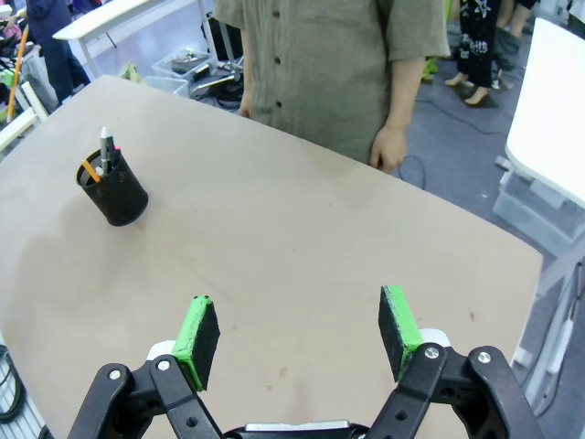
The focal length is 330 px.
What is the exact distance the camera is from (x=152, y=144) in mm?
583

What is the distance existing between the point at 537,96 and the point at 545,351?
1066 millimetres

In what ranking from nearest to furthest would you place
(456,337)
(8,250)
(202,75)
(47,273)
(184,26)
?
1. (456,337)
2. (47,273)
3. (8,250)
4. (202,75)
5. (184,26)

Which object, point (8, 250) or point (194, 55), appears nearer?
point (8, 250)

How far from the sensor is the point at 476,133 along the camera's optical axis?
1.76 metres

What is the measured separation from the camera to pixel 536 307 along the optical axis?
1.15m

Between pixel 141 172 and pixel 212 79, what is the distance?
2.20 meters

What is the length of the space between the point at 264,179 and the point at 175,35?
380.6 cm

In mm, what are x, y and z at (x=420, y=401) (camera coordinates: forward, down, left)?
(74, 45, -33)

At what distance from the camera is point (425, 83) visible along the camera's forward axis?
82.48 inches

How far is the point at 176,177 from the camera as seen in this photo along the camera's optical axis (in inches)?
20.55

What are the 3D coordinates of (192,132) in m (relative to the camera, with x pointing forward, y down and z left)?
(0.587, -0.179, 0.188)

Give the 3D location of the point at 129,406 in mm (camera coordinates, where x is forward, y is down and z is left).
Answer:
(84, 56, 51)

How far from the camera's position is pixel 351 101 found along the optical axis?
0.60 meters

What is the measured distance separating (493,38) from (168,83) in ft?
7.49

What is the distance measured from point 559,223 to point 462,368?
70.07 inches

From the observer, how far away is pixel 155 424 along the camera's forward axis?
1.009ft

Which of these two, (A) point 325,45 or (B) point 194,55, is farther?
(B) point 194,55

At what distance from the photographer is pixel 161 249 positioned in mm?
444

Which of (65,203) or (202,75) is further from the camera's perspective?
(202,75)

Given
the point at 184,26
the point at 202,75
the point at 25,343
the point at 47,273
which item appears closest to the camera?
the point at 25,343

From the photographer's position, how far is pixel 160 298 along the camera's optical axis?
1.310ft

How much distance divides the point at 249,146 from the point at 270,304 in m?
0.28
